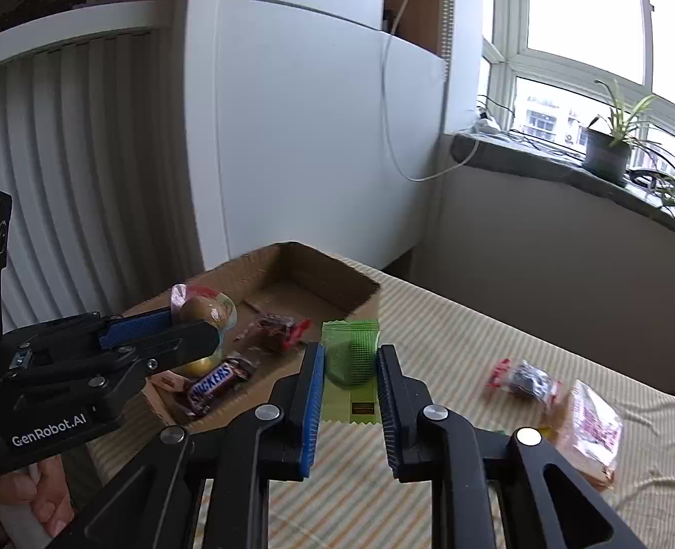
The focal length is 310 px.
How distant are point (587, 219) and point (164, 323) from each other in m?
0.79

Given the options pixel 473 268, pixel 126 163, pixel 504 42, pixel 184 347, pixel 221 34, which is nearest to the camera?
pixel 184 347

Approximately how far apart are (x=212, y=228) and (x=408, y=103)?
46.8 cm

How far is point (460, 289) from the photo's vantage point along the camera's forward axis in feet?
2.77

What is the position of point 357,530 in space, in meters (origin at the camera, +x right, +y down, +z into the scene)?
(0.013, 0.187, 0.170)

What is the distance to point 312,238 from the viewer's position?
0.49 m

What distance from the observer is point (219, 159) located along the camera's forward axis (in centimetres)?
30.5

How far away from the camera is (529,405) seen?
26.2 cm

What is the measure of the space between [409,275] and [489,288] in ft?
0.85

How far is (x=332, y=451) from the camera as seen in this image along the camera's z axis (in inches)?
9.07

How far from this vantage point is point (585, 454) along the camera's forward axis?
6.61 inches

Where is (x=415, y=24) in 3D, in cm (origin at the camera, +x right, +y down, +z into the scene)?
(18.9, -62.5, 57.2)

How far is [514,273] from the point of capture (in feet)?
2.34

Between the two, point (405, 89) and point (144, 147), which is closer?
point (144, 147)

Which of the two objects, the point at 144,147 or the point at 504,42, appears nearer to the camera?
the point at 144,147

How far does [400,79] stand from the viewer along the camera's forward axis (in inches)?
19.67

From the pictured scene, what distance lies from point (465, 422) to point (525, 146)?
2.832 feet

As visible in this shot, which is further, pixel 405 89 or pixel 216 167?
pixel 405 89

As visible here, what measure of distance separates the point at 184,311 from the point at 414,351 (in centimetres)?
25.9

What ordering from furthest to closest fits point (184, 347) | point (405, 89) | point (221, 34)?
point (405, 89) > point (221, 34) > point (184, 347)

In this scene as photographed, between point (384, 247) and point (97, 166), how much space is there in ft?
1.93

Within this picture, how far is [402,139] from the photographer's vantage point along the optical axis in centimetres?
58.7

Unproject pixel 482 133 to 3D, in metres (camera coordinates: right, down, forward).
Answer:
(0.462, -0.452, 0.845)
